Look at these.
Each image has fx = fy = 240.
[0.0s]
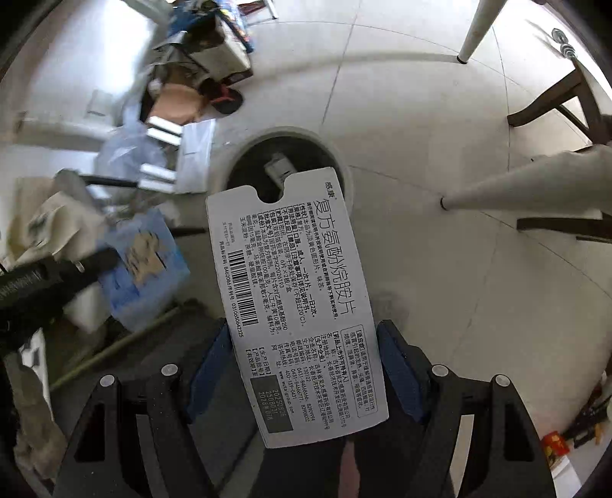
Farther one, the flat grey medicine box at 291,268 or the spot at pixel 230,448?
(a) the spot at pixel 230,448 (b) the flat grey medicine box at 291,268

(a)

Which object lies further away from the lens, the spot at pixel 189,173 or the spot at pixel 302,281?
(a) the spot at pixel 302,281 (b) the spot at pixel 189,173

(b)

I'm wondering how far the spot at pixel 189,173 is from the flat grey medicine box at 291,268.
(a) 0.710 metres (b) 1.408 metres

(a)

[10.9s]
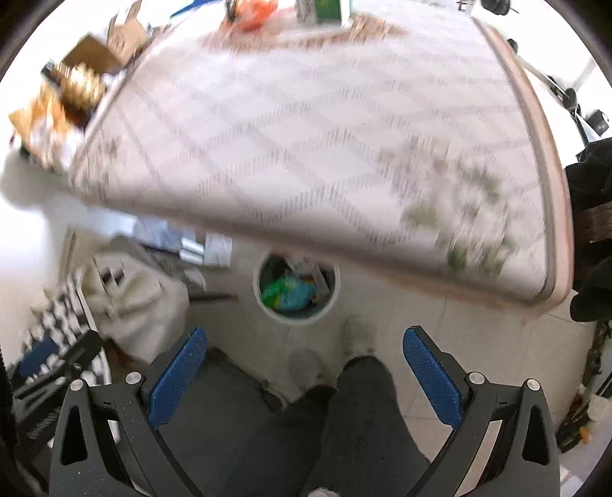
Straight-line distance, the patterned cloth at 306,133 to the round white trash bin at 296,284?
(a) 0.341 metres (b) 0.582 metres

(b)

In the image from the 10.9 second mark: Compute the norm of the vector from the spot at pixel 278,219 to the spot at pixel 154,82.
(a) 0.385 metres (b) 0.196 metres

(a)

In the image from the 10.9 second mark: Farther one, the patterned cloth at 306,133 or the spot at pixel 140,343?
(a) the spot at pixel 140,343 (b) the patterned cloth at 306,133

(a)

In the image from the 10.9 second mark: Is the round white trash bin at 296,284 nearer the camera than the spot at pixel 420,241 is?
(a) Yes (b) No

(b)

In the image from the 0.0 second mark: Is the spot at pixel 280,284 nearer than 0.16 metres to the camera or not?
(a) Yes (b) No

(a)

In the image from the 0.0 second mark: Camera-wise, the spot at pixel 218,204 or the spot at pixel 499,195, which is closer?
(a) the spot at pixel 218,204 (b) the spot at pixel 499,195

(a)

